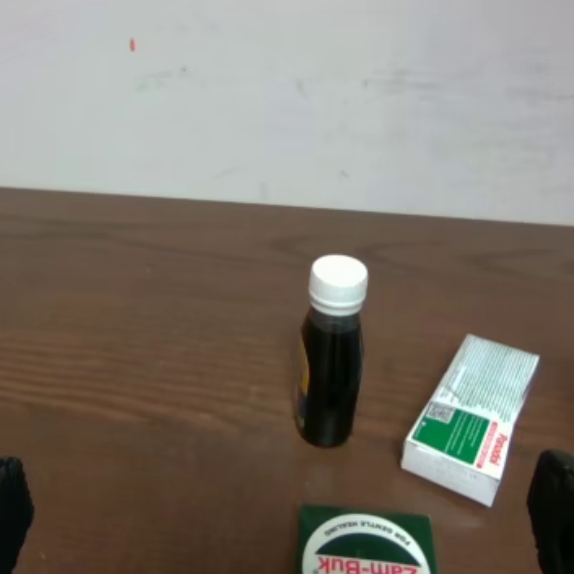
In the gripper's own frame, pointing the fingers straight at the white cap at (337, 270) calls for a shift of 1.4 in right and 1.4 in down.
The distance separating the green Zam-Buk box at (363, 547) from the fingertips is 6.6 in.
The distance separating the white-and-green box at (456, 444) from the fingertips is 8.7 in.
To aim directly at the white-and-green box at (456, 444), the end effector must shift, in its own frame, down.
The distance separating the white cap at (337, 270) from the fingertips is 7.2 in.
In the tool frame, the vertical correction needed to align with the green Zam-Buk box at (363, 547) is 5.3 in down.
